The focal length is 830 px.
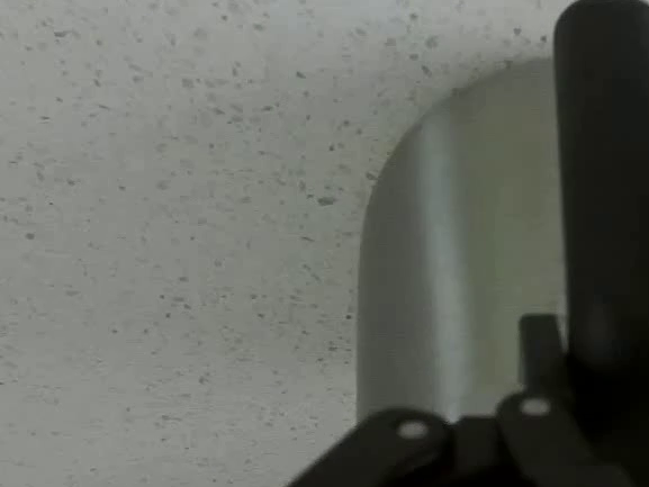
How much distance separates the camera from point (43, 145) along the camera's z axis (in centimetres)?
33.2

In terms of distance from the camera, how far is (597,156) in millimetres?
161

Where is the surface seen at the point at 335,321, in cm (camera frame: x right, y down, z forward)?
(0.6, 3.4, 36.6)

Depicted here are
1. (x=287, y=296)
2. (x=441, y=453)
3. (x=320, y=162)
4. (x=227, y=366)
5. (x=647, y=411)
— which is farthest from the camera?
(x=227, y=366)

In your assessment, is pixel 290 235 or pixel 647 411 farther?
pixel 290 235

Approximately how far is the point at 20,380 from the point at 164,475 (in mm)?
91

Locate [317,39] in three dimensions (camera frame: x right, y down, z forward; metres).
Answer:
(-0.001, -0.068, 0.283)

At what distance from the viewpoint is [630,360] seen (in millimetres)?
136

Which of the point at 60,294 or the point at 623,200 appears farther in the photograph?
the point at 60,294

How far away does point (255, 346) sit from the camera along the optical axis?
38.5 cm

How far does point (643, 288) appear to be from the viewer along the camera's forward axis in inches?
5.49

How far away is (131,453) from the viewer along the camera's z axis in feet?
1.489

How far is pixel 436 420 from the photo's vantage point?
0.120 m

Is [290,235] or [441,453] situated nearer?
[441,453]

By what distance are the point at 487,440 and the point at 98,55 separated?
0.227 m

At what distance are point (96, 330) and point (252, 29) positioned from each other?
0.173 m

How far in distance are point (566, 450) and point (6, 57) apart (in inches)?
10.38

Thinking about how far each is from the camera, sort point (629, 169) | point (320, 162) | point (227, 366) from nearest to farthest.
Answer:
point (629, 169) < point (320, 162) < point (227, 366)

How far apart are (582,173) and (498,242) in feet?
0.163

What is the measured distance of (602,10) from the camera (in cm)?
18.8

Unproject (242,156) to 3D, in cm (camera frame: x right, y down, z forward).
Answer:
(-2.9, -3.2, 31.9)

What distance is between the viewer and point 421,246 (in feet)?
0.731

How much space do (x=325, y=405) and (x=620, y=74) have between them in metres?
0.266
